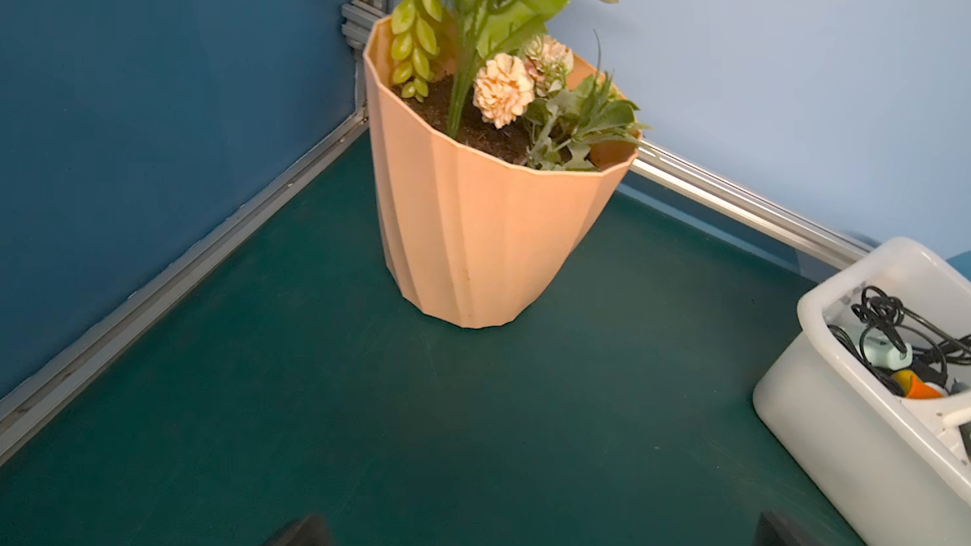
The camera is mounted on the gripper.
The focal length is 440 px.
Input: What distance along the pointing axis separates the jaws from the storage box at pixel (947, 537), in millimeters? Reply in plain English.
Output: Moving straight along its axis, the tool tip reaches the level of the storage box at pixel (947, 537) after 135 mm.
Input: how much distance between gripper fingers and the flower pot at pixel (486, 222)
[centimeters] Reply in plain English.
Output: The Euclidean distance from the gripper fingertips to the flower pot at pixel (486, 222) is 19.0 cm.
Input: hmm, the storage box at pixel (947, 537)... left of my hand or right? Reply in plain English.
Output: To reach the storage box at pixel (947, 537), the hand has to go right.
